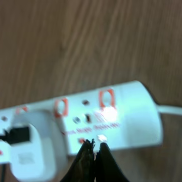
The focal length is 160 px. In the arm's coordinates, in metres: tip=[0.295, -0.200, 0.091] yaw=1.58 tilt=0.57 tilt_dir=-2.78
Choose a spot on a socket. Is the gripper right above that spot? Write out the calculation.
Socket: at (89, 119)
Spot straight below the gripper: (115, 131)
Error right in the image ≈ -0.028 m
Error up in the image ≈ 0.012 m
Image right, in the arm's axes = (cos(yaw), sin(yaw)) = (cos(1.58), sin(1.58)) = (-0.009, 1.000)
Image up, in the arm's axes = (-sin(yaw), cos(yaw)) = (-1.000, -0.009)
Move = error right × image right + error up × image up = -0.028 × (-0.009, 1.000) + 0.012 × (-1.000, -0.009) = (-0.012, -0.028) m
New position = tip + move = (0.295, -0.200) + (-0.012, -0.028) = (0.283, -0.228) m
Length of the move = √((-0.012)² + (-0.028)²) = 0.030 m
Lined up (within 0.02 m)? 0.030 ≥ 0.02, so no
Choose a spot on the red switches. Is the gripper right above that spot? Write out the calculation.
Red switches: at (106, 99)
Spot straight below the gripper: (115, 131)
Error right in the image ≈ -0.009 m
Error up in the image ≈ 0.033 m
Image right, in the arm's axes = (cos(yaw), sin(yaw)) = (cos(1.58), sin(1.58)) = (-0.009, 1.000)
Image up, in the arm's axes = (-sin(yaw), cos(yaw)) = (-1.000, -0.009)
Move = error right × image right + error up × image up = -0.009 × (-0.009, 1.000) + 0.033 × (-1.000, -0.009) = (-0.033, -0.009) m
New position = tip + move = (0.295, -0.200) + (-0.033, -0.009) = (0.262, -0.209) m
Length of the move = √((-0.033)² + (-0.009)²) = 0.034 m
Lined up (within 0.02 m)? 0.034 ≥ 0.02, so no
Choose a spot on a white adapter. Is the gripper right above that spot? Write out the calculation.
White adapter: at (32, 146)
Spot straight below the gripper: (115, 131)
Error right in the image ≈ -0.075 m
Error up in the image ≈ -0.012 m
Image right, in the arm's axes = (cos(yaw), sin(yaw)) = (cos(1.58), sin(1.58)) = (-0.009, 1.000)
Image up, in the arm's axes = (-sin(yaw), cos(yaw)) = (-1.000, -0.009)
Move = error right × image right + error up × image up = -0.075 × (-0.009, 1.000) + (-0.012) × (-1.000, -0.009) = (0.013, -0.075) m
New position = tip + move = (0.295, -0.200) + (0.013, -0.075) = (0.308, -0.275) m
Length of the move = √(0.013² + (-0.075)²) = 0.076 m
Lined up (within 0.02 m)? 0.076 ≥ 0.02, so no
